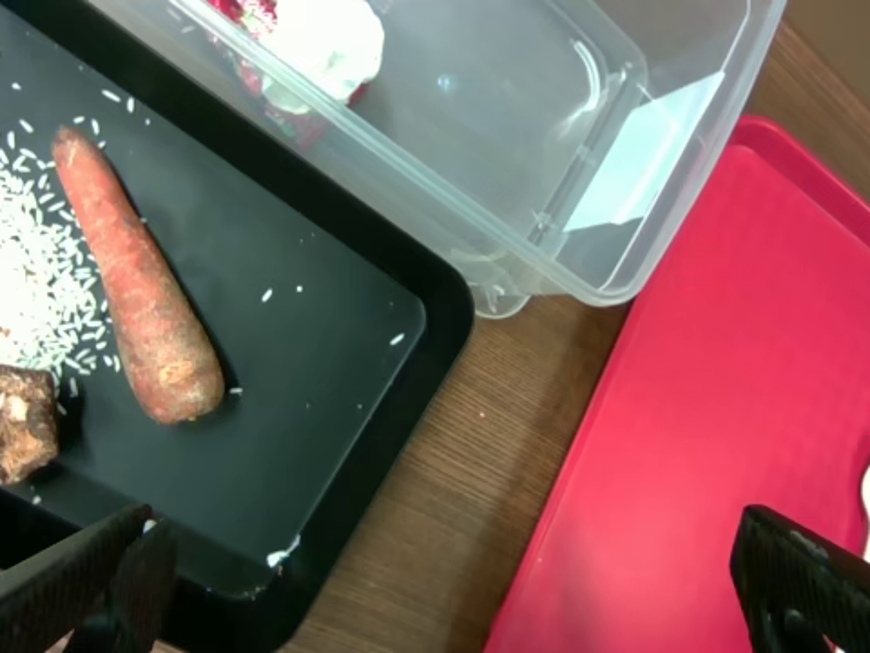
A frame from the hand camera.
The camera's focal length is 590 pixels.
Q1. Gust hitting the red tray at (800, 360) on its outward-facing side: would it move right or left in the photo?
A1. left

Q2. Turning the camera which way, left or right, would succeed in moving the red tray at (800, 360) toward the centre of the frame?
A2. right

